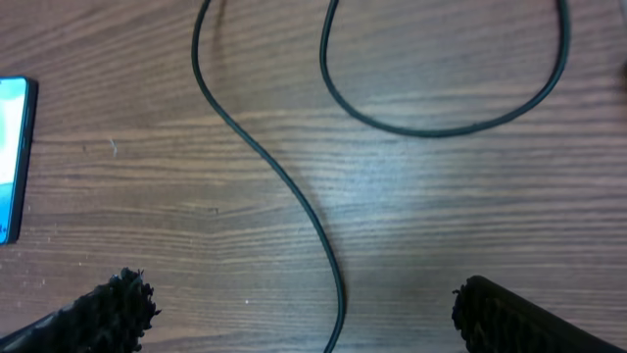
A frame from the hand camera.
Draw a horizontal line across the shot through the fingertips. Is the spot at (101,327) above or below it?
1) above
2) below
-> 2)
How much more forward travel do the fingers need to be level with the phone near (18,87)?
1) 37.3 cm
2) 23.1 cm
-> 2)
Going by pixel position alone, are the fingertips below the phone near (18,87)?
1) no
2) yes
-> 2)
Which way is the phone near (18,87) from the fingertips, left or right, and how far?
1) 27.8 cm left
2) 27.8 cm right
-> 1)
